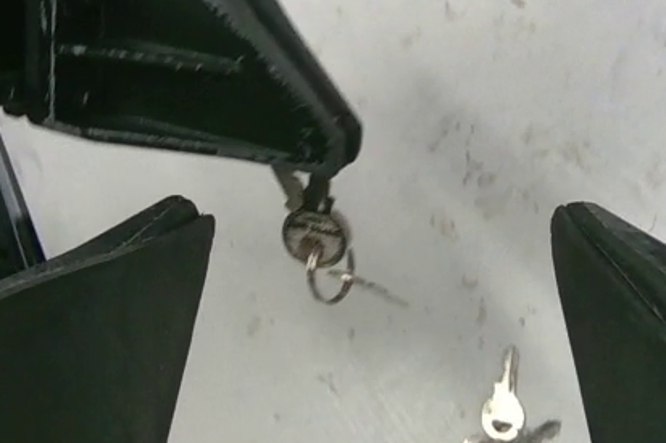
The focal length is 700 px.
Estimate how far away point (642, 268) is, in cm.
10.2
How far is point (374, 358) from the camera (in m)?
0.354
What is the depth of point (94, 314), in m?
0.095
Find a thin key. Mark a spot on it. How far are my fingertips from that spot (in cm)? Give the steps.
Where the fingertips would meet: pixel (377, 215), depth ≈ 14.9 cm
Thin key: pixel (503, 411), depth ≈ 31.5 cm
Ahead = object depth - fingertip depth = 31.5 - 14.9 = 16.6 cm
Right of the fingertips ≈ 5.4 cm
Down from the fingertips ≈ 10.9 cm
Total distance = √(ahead² + right² + down²) = √(16.6² + 5.4² + 10.9²) = 20.6 cm
